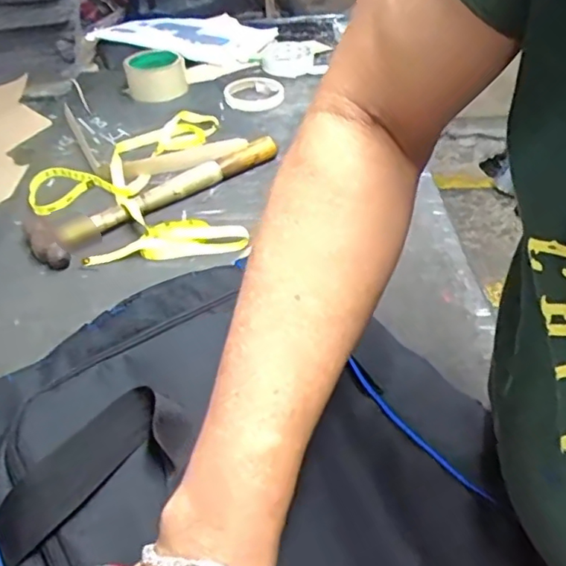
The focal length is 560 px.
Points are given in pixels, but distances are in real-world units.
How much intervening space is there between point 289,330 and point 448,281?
0.975 ft

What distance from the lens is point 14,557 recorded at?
1.150 feet

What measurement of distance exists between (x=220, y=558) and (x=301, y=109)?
0.70 metres

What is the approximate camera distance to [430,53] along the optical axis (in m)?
0.26

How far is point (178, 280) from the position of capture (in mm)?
515

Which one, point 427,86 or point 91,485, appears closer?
point 427,86

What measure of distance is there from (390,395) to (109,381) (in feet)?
0.71

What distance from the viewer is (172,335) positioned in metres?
0.48

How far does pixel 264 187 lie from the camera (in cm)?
67.8

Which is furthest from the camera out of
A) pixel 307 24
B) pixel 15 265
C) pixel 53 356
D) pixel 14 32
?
pixel 307 24

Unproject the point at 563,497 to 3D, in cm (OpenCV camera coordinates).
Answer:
(12.8, 9.8, 25.7)

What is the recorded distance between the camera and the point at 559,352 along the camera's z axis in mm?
253

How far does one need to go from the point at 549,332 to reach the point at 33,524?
12.87 inches

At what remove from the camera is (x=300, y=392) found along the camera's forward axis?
272 mm

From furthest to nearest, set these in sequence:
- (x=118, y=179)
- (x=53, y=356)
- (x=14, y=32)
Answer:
(x=14, y=32) → (x=118, y=179) → (x=53, y=356)

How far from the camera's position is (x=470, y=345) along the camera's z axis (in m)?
0.47

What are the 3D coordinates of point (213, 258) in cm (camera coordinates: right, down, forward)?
(-7.3, -2.5, 58.6)

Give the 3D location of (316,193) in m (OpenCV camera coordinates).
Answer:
(0.017, -0.046, 0.291)

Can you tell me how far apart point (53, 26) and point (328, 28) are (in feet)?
1.70

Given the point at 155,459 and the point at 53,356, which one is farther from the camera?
the point at 53,356

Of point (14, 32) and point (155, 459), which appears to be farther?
point (14, 32)

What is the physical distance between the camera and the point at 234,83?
888 mm

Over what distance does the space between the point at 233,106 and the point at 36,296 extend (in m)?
0.44
